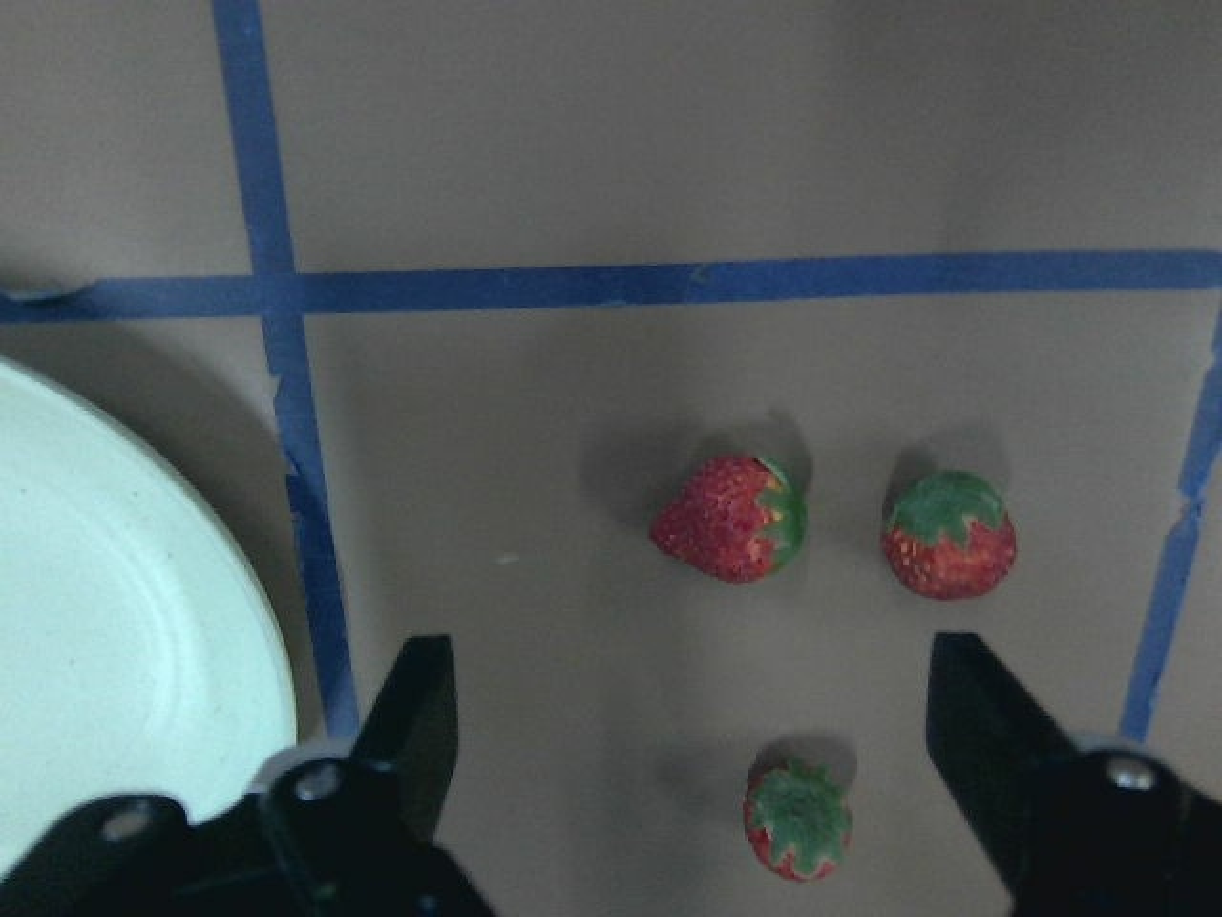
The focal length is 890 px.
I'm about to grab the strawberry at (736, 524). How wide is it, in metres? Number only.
0.030
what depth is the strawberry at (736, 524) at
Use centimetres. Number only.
20.9
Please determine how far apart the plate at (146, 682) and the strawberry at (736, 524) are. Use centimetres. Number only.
16.2
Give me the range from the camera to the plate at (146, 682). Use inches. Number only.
9.3
